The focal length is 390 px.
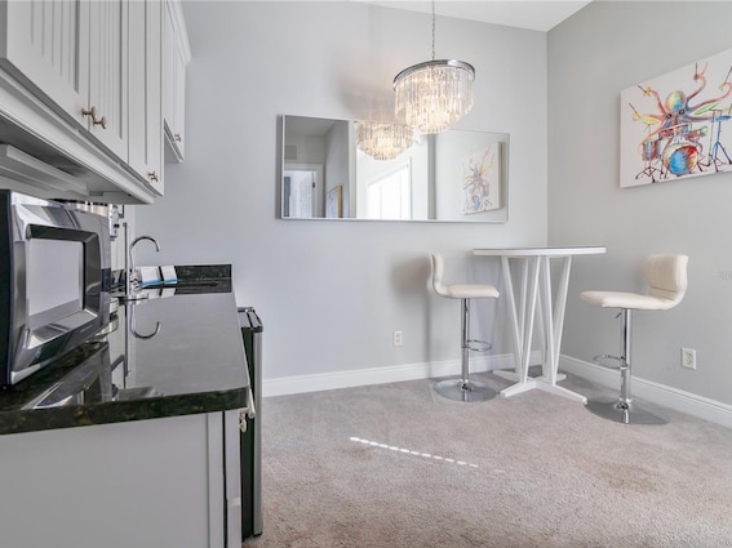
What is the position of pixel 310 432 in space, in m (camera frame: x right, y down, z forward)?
(-0.32, 0.90, 2.20)

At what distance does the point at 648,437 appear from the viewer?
2179mm

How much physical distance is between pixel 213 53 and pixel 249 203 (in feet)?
3.32

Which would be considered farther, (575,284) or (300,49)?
(575,284)

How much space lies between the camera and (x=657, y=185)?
2654 mm

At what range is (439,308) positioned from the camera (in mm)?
3195

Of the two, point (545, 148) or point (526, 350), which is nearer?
point (526, 350)

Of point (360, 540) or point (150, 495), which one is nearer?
point (150, 495)

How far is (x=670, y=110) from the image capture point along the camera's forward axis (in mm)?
2560

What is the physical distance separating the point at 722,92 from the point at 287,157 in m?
2.62

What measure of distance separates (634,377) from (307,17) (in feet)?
11.3

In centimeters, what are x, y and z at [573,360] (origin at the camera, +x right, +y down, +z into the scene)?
(170, 71, 328)

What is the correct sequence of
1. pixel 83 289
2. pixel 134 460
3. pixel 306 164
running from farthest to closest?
1. pixel 306 164
2. pixel 83 289
3. pixel 134 460

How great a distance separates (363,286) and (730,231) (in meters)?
2.22

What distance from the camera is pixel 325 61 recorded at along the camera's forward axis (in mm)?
2849

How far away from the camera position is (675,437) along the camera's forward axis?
2.19 m

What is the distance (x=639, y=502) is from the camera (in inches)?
64.1

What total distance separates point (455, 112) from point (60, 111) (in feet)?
7.67

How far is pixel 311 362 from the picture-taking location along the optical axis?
2880 mm

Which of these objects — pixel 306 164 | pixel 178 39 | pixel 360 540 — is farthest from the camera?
pixel 306 164

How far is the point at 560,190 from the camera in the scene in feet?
11.1

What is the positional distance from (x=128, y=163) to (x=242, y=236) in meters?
1.55

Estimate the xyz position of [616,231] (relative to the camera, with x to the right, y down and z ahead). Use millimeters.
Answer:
(1813, -308, 2922)
